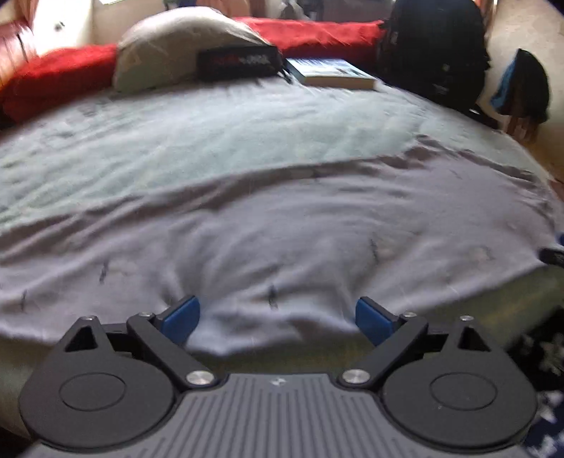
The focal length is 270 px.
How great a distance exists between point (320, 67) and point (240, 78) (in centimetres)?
21.1

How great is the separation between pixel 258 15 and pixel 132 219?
6.128 ft

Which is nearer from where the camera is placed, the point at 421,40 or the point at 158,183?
the point at 158,183

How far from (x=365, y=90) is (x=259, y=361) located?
1.927 feet

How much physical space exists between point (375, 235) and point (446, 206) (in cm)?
10.8

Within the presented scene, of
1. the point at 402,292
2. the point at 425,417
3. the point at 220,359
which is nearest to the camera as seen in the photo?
the point at 425,417

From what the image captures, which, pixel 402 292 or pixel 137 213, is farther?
pixel 137 213

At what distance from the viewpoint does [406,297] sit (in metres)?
0.17

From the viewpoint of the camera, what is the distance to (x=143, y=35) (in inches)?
20.51

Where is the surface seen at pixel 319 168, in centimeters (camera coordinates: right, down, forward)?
(3.6, -5.8, 25.1)

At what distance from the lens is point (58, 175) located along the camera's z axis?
0.832 ft

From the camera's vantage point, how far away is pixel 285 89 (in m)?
0.49

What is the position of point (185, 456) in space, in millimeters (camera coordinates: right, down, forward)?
(-18, 43, 34)

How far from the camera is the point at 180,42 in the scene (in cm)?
51.3

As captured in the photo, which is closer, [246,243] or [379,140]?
[246,243]

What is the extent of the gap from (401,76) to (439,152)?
0.48m

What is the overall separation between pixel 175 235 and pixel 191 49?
22.70 inches

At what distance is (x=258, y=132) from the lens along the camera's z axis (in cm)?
32.4

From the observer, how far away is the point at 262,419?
0.04 m

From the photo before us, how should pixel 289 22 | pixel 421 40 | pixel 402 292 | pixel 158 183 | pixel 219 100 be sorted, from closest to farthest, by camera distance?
1. pixel 402 292
2. pixel 158 183
3. pixel 219 100
4. pixel 421 40
5. pixel 289 22

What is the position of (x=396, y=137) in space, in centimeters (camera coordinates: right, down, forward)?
(16.7, -13.3, 34.4)

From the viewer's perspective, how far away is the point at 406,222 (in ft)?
0.71

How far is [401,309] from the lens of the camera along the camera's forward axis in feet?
0.52
